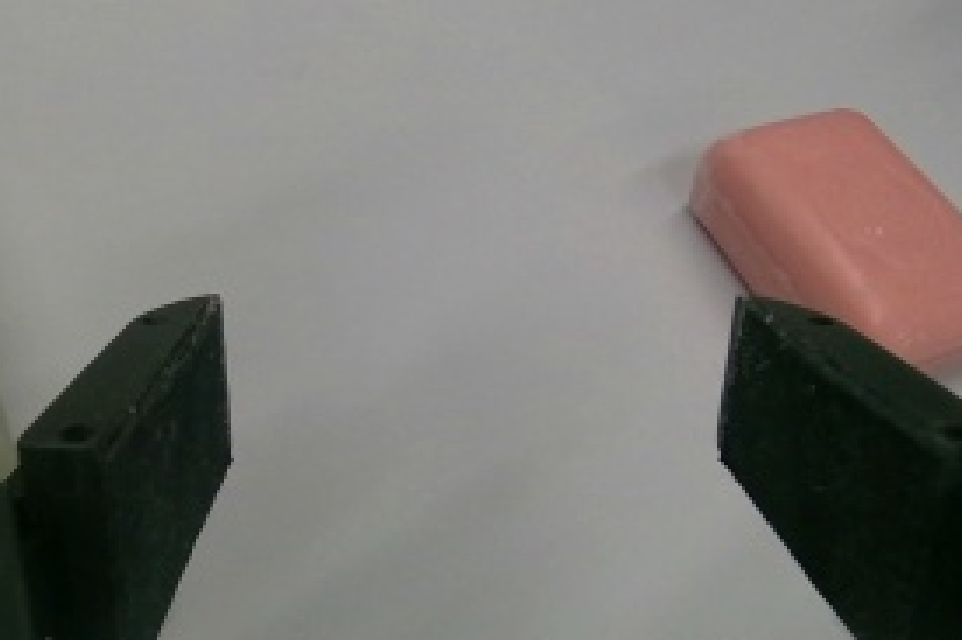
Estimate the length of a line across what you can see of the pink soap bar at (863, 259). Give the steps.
Real size ≈ 7.8 cm
Endpoints: (742, 133), (961, 360)
Size in pixels = √((961 - 742)² + (360 - 133)²) = 315 px
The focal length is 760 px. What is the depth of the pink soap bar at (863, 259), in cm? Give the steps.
Distance from the camera = focal length × real size / size in pixels = 760 × 7.8 / 315 = 18.8 cm
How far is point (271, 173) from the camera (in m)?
0.231
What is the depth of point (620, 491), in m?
0.179
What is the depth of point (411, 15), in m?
0.278
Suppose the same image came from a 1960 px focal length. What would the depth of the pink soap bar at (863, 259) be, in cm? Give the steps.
Distance from the camera = focal length × real size / size in pixels = 1960 × 7.8 / 315 = 48.5 cm
